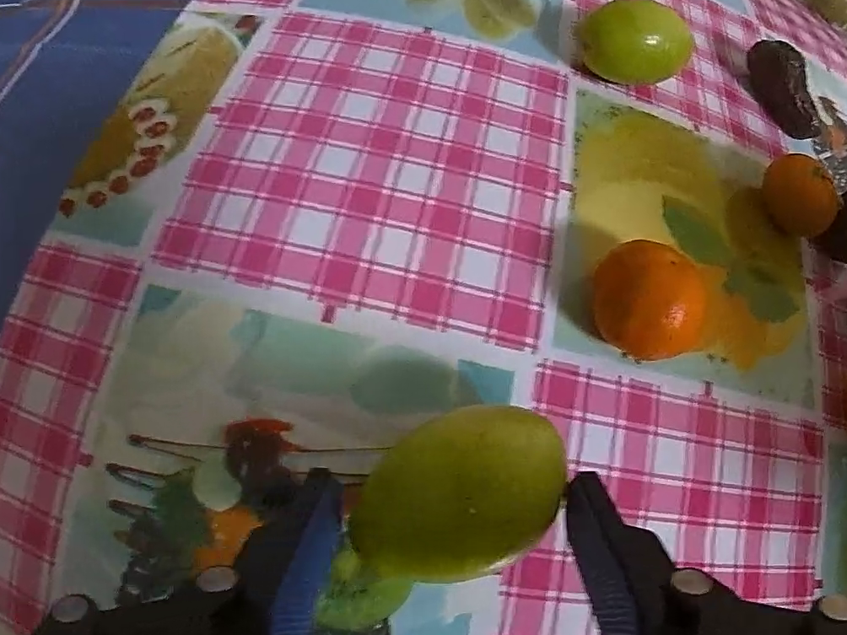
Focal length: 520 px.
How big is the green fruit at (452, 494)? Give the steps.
True span: about 4.5 cm
Edges: (358, 494), (563, 494)
Apparent span = 563 - 358 = 205 px
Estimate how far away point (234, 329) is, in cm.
13.6
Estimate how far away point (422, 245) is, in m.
0.152
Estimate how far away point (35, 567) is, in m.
0.102
